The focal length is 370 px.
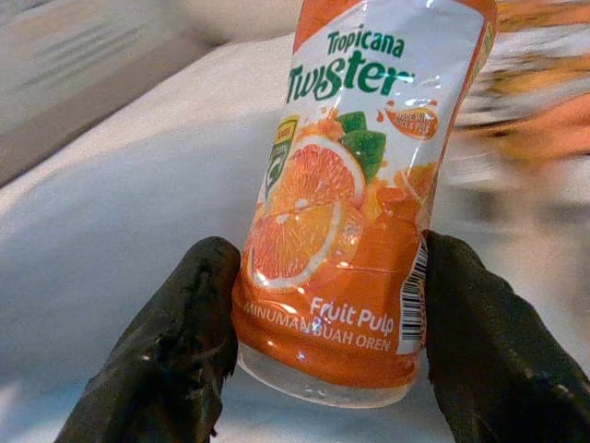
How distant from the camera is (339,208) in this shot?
77 mm

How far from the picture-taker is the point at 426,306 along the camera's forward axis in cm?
8.5

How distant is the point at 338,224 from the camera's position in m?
0.076

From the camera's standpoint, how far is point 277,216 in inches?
3.27

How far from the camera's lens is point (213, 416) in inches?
2.78

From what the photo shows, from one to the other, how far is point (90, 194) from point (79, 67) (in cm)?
79.4

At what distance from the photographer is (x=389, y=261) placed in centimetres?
7.7

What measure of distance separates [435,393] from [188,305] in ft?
0.188

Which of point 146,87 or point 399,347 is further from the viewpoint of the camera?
point 146,87

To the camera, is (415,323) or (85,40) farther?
(85,40)

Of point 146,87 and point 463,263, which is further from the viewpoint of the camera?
point 146,87

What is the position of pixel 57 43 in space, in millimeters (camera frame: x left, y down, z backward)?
(533, -390, -835)

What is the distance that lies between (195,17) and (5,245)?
916 millimetres

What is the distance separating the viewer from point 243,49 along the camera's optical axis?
0.945 m

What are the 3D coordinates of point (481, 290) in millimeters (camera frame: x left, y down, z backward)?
(-35, 14, -70)

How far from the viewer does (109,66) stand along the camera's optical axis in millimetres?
885

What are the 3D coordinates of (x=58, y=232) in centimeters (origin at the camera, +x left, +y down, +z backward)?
(14.3, 0.9, -22.5)

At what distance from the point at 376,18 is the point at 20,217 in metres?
0.264

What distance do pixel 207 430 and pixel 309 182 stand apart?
0.053m

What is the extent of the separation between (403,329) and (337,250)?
2.2cm

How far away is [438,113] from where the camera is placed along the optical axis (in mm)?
83
